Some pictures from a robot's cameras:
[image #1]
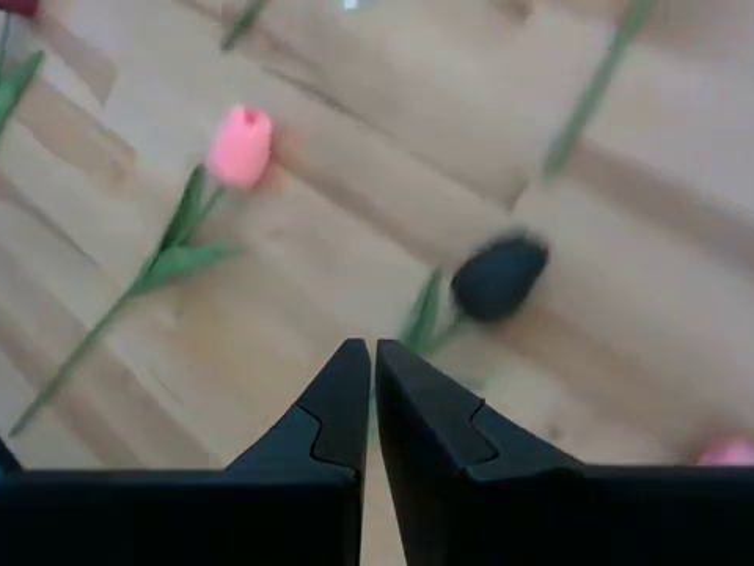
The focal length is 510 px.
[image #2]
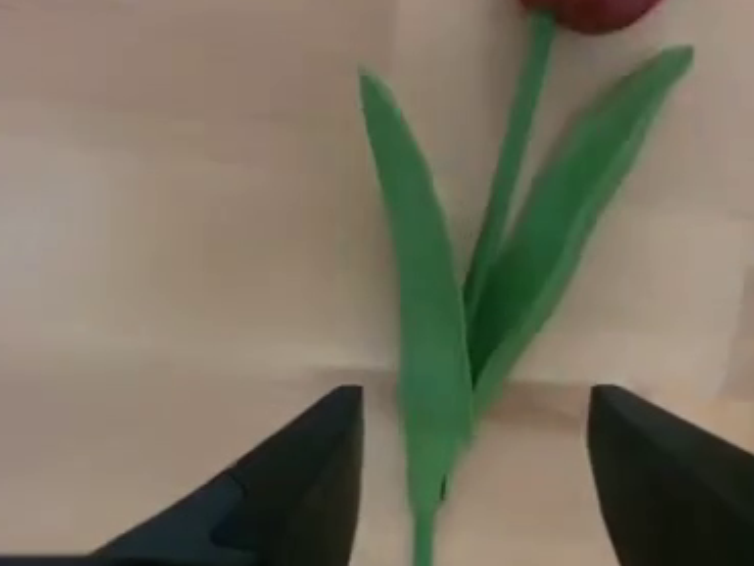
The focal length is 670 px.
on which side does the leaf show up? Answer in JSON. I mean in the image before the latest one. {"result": "left"}
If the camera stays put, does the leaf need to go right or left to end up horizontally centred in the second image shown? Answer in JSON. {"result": "left"}
